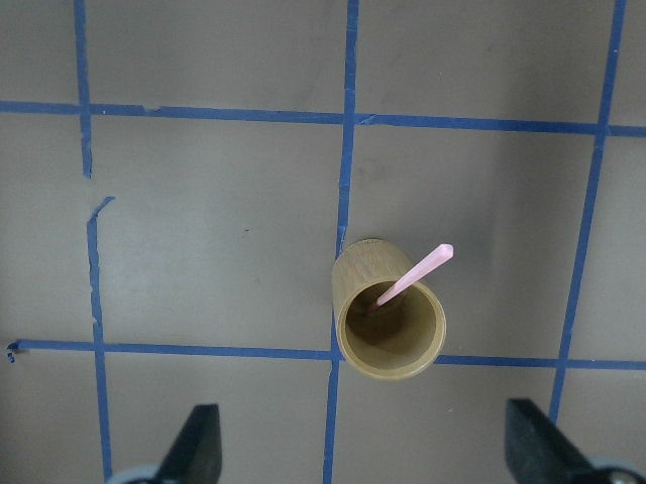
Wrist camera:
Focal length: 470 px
Now find how far pixel (77, 187) is from pixel (101, 443). Answer in m. Roughly is fine.
0.28
How far does the camera sit from pixel (431, 186) in m? Roughly is fine.
0.44
Is pixel (104, 307) more than 0.31 m from where the picture was taken? Reply YES or NO.
YES
0.9 m — is pixel (77, 187) closer than that to the camera? Reply YES or NO.
YES
